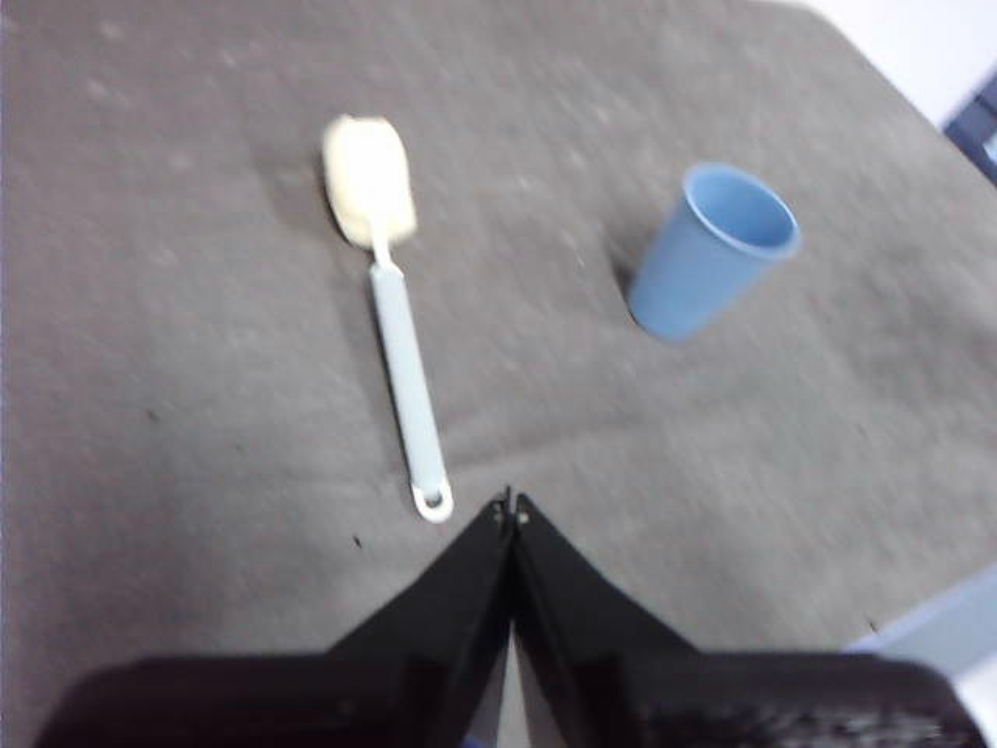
the cup at pixel column 709, row 254 max extent: 12.4 cm.
spatial distance the cup at pixel column 709, row 254 to the brush at pixel column 398, row 334: 19.6 cm.
